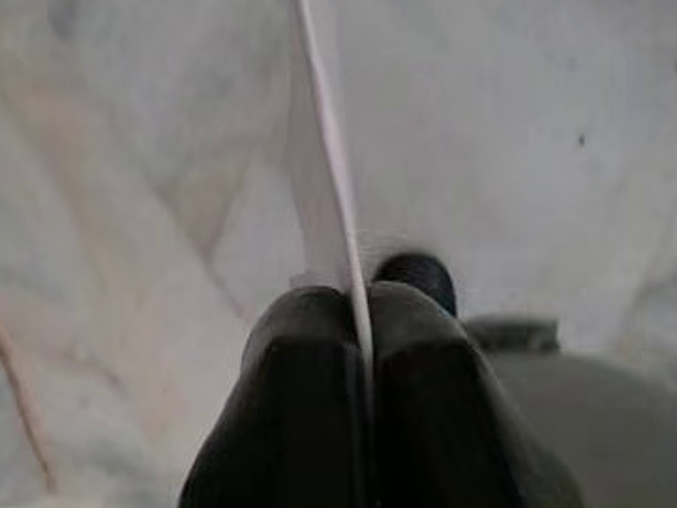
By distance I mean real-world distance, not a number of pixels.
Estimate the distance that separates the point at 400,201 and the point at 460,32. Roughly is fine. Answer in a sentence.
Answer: Measured in 3D, the distance from the point at 400,201 to the point at 460,32 is 14 cm.
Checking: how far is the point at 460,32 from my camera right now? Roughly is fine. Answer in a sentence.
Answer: The camera is separated from the point at 460,32 by 62 cm.
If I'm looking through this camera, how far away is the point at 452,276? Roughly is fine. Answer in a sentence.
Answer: The distance between the lens and the point at 452,276 is 62 cm.
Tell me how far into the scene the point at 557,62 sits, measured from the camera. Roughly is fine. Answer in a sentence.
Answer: Measured from the camera, the point at 557,62 is 62 cm away.
